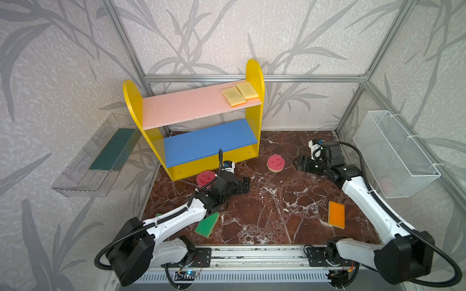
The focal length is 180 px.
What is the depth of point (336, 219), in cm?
84.7
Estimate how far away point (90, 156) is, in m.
0.658
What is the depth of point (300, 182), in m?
0.988
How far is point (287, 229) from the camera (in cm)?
82.9
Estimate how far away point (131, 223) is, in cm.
43.7
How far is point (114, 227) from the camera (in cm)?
78.2
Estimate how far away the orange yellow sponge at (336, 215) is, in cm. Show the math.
True size ≈ 8.2 cm
Opposite edges: (327, 215), (345, 215)
Size in the image = 345 − 327 = 18 px
Depth = focal length × true size ÷ size in the image = 180 × 8.2 ÷ 18 = 82.0 cm
